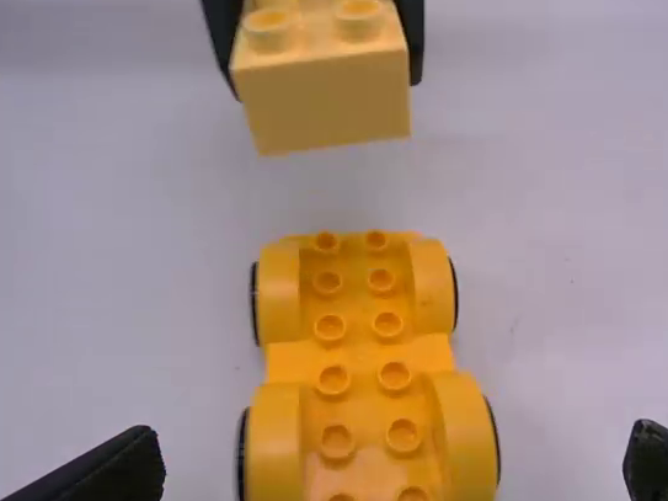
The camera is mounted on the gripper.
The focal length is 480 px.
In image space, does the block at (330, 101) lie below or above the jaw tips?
above
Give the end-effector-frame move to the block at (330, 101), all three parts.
left: 1.2 centimetres, up: 6.2 centimetres and forward: 2.6 centimetres
